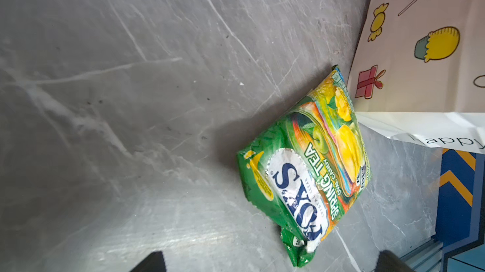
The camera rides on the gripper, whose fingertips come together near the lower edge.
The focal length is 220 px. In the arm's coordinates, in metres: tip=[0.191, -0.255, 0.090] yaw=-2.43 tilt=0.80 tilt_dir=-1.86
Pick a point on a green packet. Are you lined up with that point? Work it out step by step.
Green packet: pixel (304, 164)
Going straight down, the gripper lands at: (195, 211)
Gap right in the image ~ 0.070 m
Gap up in the image ~ 0.026 m
Image right, in the arm's axes = (cos(yaw), sin(yaw)) = (cos(-2.43), sin(-2.43)) = (-0.757, -0.653)
Image up, in the arm's axes = (-sin(yaw), cos(yaw)) = (0.653, -0.757)
Move = gap right * image right + gap up * image up = 0.070 * (-0.757, -0.653) + 0.026 * (0.653, -0.757) = (-0.036, -0.065) m
Goal = tip + move = (0.191, -0.255) + (-0.036, -0.065) = (0.155, -0.320) m
Distance to move = sqrt((-0.036)**2 + (-0.065)**2) = 0.074 m
Lined up (within 0.02 m)? 0.074 >= 0.02, so no
